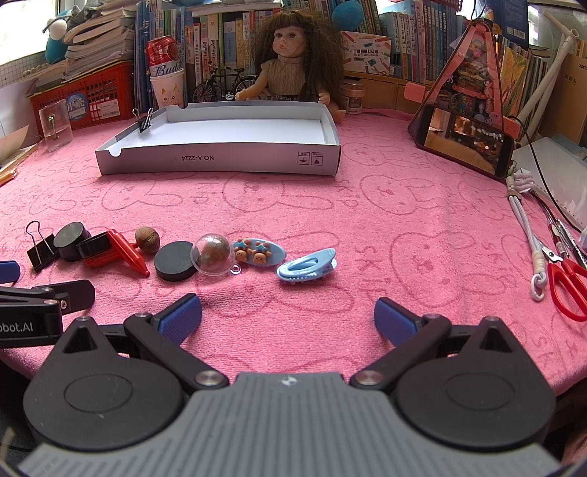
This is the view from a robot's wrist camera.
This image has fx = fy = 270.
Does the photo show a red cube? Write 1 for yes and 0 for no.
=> 0
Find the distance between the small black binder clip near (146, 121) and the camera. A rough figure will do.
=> 37 centimetres
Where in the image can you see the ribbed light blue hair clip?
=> (306, 270)
